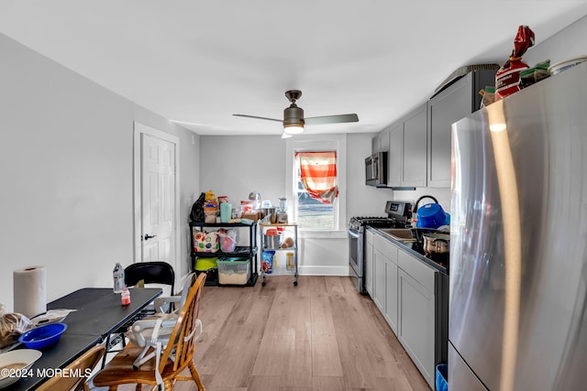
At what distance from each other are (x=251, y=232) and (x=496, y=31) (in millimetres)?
3445

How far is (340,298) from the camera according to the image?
11.7 feet

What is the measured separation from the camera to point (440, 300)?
178 centimetres

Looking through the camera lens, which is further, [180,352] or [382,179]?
[382,179]

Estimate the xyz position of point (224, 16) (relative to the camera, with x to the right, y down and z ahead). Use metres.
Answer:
(-0.36, -0.92, 1.42)

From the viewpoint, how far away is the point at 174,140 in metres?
3.62

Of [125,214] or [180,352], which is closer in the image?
[180,352]

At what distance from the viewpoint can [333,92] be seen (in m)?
2.50

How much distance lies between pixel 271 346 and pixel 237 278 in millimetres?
1606

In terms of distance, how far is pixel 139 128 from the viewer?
9.47 ft

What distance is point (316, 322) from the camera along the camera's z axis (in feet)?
9.61

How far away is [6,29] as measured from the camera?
5.00ft

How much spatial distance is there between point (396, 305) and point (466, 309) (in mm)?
1505

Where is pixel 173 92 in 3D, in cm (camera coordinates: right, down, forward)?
(-108, -94, 250)

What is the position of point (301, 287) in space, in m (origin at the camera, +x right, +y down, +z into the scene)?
(0.11, 1.32, 3.97)

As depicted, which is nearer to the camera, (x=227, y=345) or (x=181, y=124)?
(x=227, y=345)

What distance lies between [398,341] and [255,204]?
269 cm

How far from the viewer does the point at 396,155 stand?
325 centimetres

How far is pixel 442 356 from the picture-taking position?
1806 mm

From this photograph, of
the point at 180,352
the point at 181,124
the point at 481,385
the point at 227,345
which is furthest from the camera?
the point at 181,124

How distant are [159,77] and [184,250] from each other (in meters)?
2.60

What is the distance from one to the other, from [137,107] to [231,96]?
1.06 m

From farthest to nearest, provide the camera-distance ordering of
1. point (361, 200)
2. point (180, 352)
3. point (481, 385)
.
point (361, 200) > point (180, 352) > point (481, 385)
